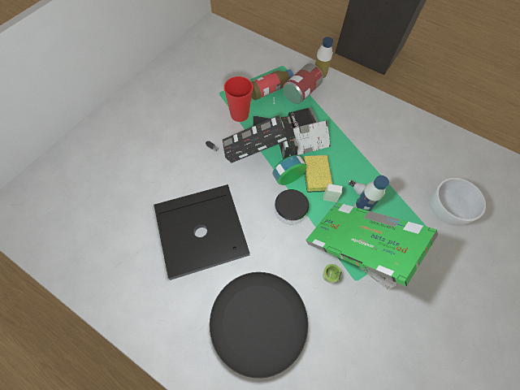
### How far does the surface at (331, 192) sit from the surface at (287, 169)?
12.4cm

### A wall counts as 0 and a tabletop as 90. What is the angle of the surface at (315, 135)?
47 deg

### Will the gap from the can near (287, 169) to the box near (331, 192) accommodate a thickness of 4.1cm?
yep

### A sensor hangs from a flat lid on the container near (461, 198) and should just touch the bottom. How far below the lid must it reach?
4.7cm

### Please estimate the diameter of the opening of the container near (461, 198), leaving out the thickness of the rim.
10.9cm

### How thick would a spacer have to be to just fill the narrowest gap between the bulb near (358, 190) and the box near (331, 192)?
4.0cm

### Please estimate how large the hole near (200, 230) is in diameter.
3.2cm

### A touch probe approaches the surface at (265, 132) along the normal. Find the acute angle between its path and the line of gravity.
25 deg

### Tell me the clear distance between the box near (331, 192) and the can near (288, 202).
4.8cm

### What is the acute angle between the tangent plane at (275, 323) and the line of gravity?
90 deg

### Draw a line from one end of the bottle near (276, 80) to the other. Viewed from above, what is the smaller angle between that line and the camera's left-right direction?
32 deg

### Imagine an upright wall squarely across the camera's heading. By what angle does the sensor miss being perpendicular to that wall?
26 deg

